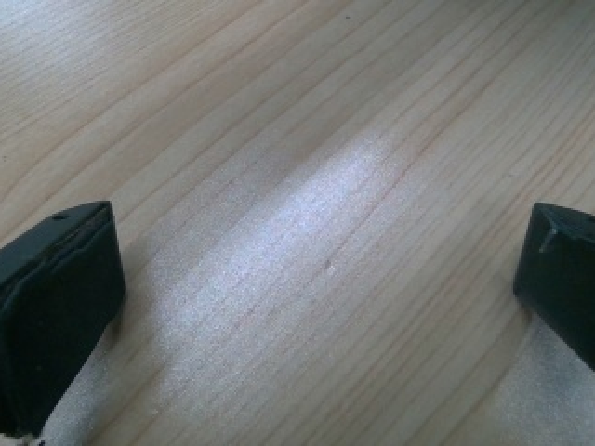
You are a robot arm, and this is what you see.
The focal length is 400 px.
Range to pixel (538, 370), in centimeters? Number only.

9

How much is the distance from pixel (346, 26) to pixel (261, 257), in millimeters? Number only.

82

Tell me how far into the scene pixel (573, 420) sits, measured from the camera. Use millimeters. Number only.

87

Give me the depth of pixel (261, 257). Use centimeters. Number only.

10

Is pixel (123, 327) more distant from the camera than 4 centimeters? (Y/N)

Y

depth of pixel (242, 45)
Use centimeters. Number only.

13

